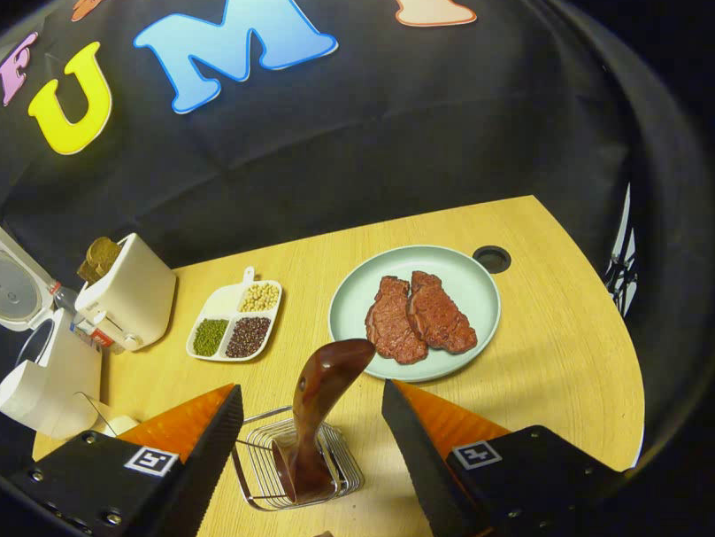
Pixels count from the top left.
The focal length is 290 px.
1. What's the distance from my viewpoint to the divided dish at pixel (235, 322) (metres)? Digits only.
0.387
2. So how far away from us is the pale green plate at pixel (474, 286) in this picture (metres)? Digits only.
0.331
3. closest to cam between pixel (284, 289) and the dark wooden spoon at pixel (319, 388)?
dark wooden spoon at pixel (319, 388)
4. closer one? pixel (284, 377) / pixel (242, 167)
pixel (284, 377)
5. How far from the camera would you say pixel (190, 212) is (metres)? Digits only.
0.532
6. Pixel (291, 123): less than 0.61m from camera? (yes/no)
Yes
